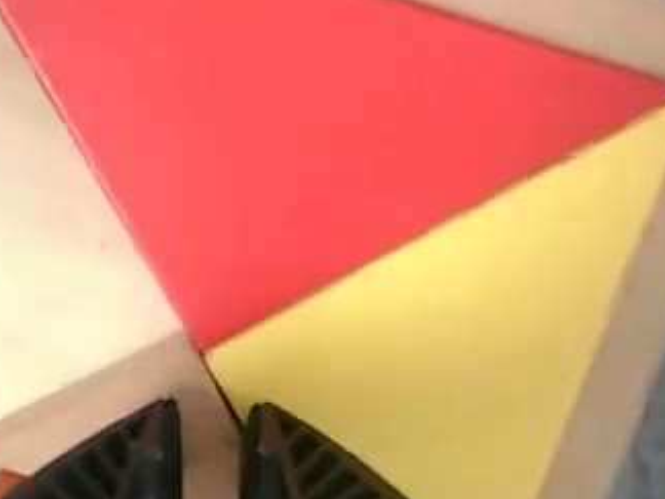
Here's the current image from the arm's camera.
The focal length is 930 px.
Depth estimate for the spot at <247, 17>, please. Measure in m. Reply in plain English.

The spot at <247, 17> is at a depth of 0.108 m.

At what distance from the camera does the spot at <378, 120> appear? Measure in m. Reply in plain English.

From where the picture was taken, the spot at <378, 120> is about 0.112 m away.

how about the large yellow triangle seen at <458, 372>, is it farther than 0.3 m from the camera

No

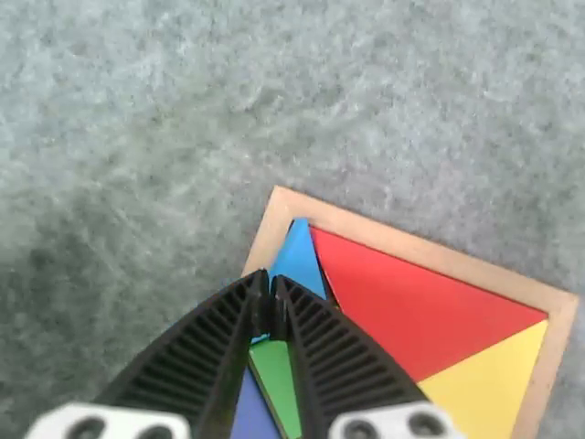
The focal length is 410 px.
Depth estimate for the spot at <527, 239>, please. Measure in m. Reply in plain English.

The spot at <527, 239> is at a depth of 0.160 m.

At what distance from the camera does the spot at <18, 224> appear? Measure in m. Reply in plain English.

From where the picture was taken, the spot at <18, 224> is about 0.149 m away.

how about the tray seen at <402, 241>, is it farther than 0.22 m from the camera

No

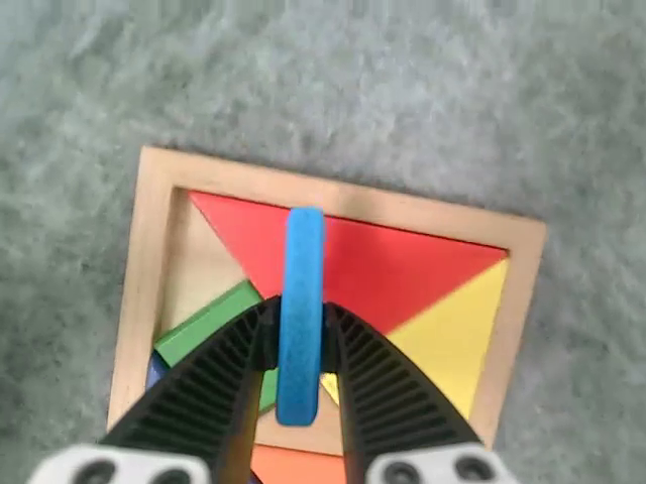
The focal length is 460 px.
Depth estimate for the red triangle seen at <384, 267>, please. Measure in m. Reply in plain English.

The red triangle seen at <384, 267> is at a depth of 0.137 m.

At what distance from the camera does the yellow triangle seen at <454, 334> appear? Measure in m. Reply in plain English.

From where the picture was taken, the yellow triangle seen at <454, 334> is about 0.140 m away.

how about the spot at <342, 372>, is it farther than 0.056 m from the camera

Yes

